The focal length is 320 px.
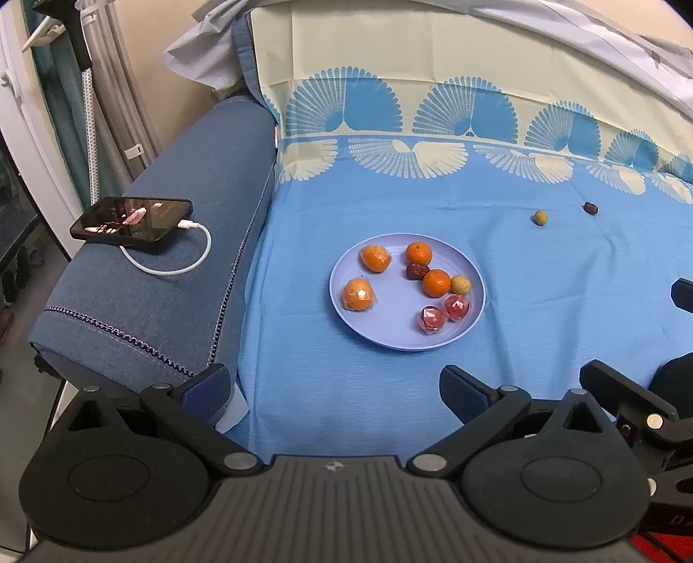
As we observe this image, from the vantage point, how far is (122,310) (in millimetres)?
242

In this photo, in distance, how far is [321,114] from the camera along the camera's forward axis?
64.4 cm

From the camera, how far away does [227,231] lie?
0.406 metres

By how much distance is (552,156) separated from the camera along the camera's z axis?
64.9cm

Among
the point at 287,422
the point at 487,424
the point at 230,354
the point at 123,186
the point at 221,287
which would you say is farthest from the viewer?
the point at 123,186

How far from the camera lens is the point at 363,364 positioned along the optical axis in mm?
352

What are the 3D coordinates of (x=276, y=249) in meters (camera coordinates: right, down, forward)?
(-0.095, -0.061, 0.487)

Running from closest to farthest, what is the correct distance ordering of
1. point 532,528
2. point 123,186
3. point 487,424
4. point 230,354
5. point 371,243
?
point 532,528 → point 487,424 → point 230,354 → point 371,243 → point 123,186

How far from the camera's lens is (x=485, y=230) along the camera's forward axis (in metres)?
0.490

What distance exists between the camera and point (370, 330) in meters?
0.377

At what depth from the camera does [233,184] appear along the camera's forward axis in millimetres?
439

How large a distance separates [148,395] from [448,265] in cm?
41.5

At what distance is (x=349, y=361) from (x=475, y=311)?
16.6 centimetres

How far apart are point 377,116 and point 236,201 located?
0.413 metres

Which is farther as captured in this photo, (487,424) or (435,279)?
(435,279)

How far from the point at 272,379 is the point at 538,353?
1.038 ft

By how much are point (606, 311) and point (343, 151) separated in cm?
61.4

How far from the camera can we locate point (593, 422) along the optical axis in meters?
0.064

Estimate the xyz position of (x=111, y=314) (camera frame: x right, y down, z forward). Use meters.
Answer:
(-0.201, 0.023, 0.235)

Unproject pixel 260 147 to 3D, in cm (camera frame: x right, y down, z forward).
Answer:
(-14.8, -26.8, 55.6)

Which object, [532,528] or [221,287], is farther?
[221,287]

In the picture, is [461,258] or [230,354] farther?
[461,258]

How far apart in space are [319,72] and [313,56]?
0.042m
